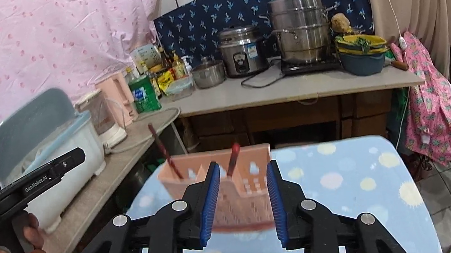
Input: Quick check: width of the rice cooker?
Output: 22.1 centimeters
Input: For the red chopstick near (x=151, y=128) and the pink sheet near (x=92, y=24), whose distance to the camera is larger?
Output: the pink sheet
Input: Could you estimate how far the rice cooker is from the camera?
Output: 97.2 centimeters
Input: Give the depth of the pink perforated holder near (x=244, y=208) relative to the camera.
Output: 29.4 centimeters
